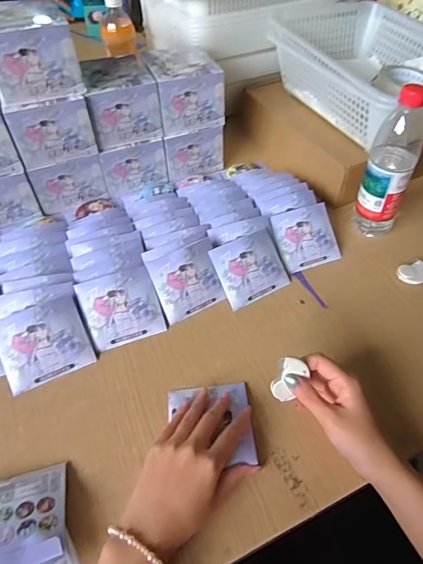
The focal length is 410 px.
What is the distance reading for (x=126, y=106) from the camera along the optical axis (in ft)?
1.935

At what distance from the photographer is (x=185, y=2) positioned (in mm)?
678

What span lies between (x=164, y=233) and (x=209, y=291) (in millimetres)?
108

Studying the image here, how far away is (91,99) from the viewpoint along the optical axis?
563mm

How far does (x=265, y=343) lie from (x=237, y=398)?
0.275ft

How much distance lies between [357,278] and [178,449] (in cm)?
34.2

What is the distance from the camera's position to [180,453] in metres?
0.379

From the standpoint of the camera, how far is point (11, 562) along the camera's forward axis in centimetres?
36.2

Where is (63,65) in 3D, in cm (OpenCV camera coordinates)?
(-19.0, -28.0, 52.3)

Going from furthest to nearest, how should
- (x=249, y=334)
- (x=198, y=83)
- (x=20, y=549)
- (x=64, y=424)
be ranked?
1. (x=198, y=83)
2. (x=249, y=334)
3. (x=64, y=424)
4. (x=20, y=549)

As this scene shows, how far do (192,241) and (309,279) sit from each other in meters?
0.173

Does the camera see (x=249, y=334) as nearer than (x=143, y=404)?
No

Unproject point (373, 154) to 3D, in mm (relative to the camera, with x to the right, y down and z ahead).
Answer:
(226, -179, 548)

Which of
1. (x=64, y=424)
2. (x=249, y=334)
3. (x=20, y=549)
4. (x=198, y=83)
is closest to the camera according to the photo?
(x=20, y=549)

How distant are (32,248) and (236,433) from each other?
1.169 ft

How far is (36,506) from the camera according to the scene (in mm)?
391

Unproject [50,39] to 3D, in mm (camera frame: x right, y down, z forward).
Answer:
(-196, -298, 494)

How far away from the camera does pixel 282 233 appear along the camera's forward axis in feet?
1.891

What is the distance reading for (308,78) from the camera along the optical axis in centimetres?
65.6

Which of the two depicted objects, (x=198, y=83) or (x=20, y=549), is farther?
(x=198, y=83)

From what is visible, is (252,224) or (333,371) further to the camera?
(252,224)

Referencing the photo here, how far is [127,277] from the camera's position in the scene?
51.1 centimetres

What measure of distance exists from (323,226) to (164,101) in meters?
0.304
